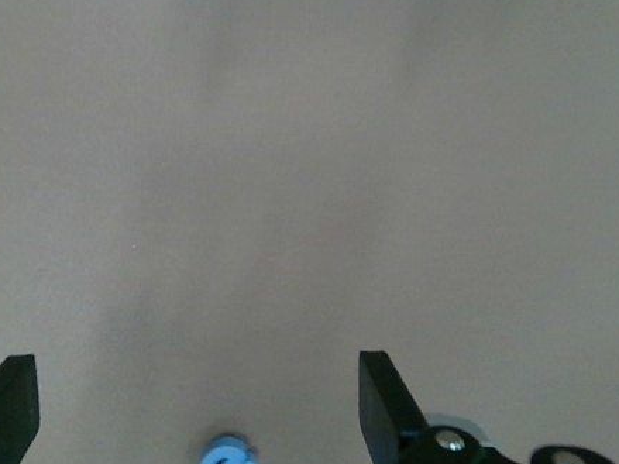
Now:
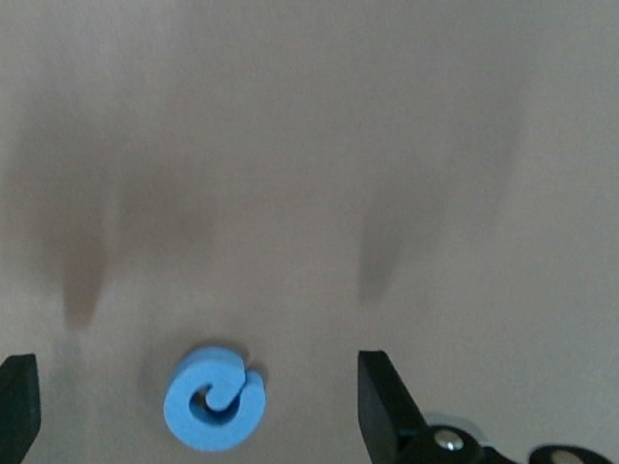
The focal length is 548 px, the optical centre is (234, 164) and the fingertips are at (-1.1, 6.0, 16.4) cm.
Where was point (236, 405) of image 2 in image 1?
out of view
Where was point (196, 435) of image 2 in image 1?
out of view
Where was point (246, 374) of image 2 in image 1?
[245, 452]
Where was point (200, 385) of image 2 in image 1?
[219, 459]
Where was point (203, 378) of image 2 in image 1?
[220, 456]
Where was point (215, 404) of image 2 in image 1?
out of view
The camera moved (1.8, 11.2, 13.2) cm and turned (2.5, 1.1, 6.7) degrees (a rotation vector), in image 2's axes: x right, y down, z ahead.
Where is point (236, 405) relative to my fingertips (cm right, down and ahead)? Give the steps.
Match in image 1: out of view, so can't triangulate
Estimated depth ≈ 17.5 cm
Right of the camera = (x − centre x) × depth / focal length = (236 − 234) × 17.5 / 548 = 0.1 cm
Down from the camera = (y − centre y) × depth / focal length = (405 − 164) × 17.5 / 548 = 7.7 cm
From the fingertips = (right, down, depth) − fingertips = (0.1, 7.7, 17.5) − (-1.1, 6.0, 16.4) = (1.2, 1.7, 1.1) cm
Would closing now pinch that exact spot? no
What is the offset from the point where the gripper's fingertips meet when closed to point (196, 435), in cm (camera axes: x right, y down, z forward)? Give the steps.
Match in image 1: out of view, so can't triangulate
Estimated depth ≈ 17.3 cm
Right of the camera = (x − centre x) × depth / focal length = (196 − 234) × 17.3 / 548 = -1.2 cm
Down from the camera = (y − centre y) × depth / focal length = (435 − 164) × 17.3 / 548 = 8.6 cm
From the fingertips = (right, down, depth) − fingertips = (-1.2, 8.6, 17.3) − (-1.1, 6.0, 16.4) = (-0.1, 2.6, 0.9) cm
Would closing now pinch that exact spot? no
